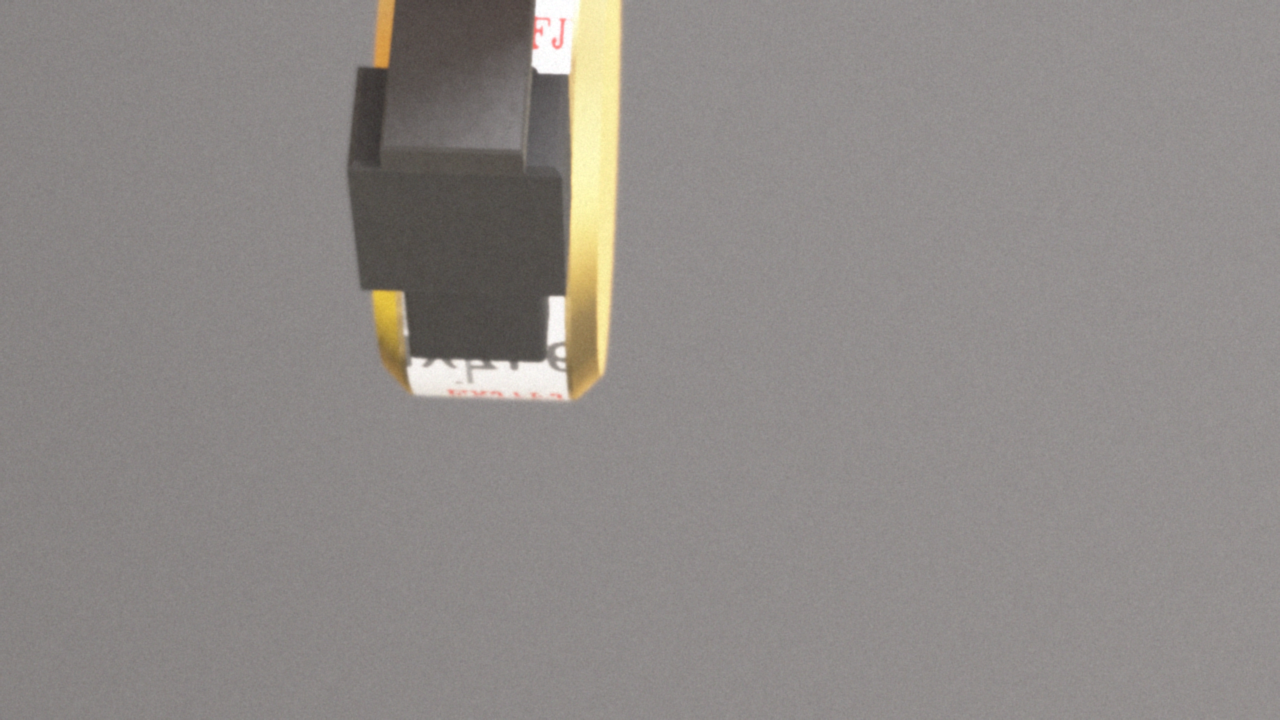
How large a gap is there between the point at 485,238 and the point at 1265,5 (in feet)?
1.612

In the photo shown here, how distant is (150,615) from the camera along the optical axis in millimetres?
850

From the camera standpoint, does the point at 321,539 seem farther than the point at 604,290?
Yes

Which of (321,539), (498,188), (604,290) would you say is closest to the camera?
(498,188)

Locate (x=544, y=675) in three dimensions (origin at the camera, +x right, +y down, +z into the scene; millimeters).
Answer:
(-22, 73, 841)

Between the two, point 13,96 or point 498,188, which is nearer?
point 498,188

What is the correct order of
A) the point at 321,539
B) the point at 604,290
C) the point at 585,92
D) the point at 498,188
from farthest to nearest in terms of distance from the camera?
the point at 321,539, the point at 604,290, the point at 585,92, the point at 498,188

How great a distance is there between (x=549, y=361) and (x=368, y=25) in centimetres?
39.4

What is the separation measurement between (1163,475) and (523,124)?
412 millimetres

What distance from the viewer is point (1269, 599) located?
85.3 cm

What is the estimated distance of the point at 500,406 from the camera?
0.883 metres

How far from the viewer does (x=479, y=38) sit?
0.497 metres

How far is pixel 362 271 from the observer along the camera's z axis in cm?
51.4

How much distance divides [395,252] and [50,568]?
36.8 centimetres

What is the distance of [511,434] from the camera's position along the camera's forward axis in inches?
34.58

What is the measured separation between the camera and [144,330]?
2.937 feet

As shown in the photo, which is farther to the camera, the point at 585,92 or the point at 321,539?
the point at 321,539

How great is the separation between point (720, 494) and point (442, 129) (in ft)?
1.274

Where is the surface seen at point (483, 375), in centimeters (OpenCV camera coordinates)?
(-2.5, 0.2, 57.6)

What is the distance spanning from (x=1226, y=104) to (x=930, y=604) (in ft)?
0.559

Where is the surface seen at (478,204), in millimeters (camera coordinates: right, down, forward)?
(-22, -21, 499)

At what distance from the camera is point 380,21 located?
0.557 m

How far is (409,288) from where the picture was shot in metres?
0.517
